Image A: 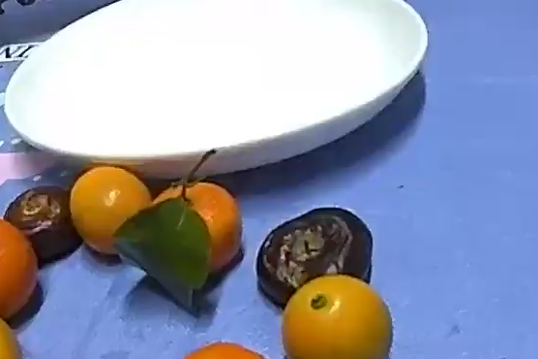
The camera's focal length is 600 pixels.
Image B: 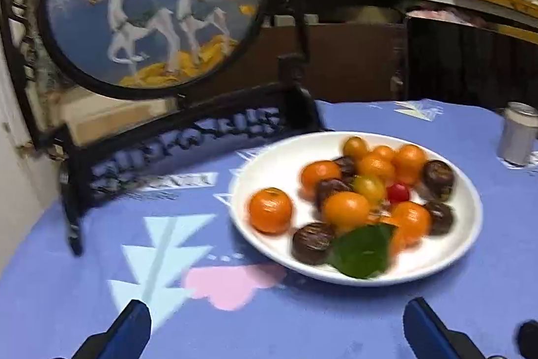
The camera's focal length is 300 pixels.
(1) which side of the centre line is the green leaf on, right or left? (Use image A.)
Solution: left
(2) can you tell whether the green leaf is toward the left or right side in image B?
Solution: right
